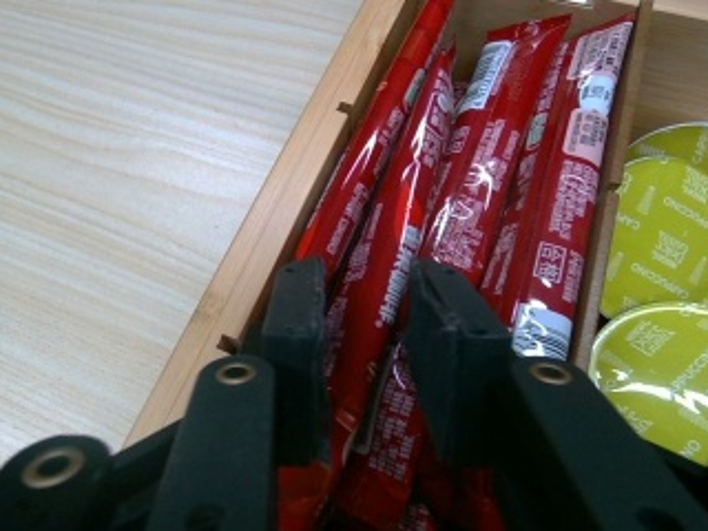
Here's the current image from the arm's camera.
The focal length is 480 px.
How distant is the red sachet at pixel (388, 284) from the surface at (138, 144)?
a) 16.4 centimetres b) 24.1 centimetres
a
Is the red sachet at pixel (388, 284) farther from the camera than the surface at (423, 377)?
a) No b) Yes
b
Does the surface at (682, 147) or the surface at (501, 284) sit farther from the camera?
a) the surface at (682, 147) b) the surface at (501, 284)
a
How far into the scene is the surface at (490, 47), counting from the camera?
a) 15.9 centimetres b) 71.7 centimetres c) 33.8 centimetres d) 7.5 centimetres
a
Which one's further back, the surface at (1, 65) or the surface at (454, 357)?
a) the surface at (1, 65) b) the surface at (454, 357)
a
